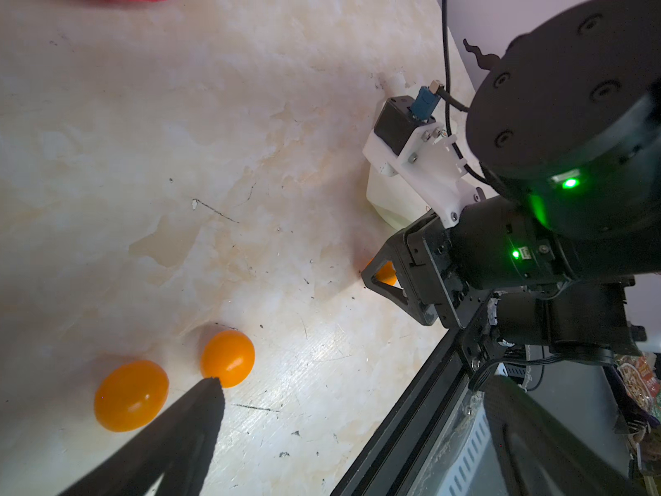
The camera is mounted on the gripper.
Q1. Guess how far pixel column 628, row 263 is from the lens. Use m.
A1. Around 0.118 meters.

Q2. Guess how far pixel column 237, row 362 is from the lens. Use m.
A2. Around 0.183 meters.

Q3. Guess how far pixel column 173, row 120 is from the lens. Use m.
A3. Around 0.212 meters.

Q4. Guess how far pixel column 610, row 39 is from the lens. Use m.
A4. Around 0.074 meters.

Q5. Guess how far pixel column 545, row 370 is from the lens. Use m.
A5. Around 0.437 meters.

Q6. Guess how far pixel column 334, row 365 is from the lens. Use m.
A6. Around 0.247 meters.

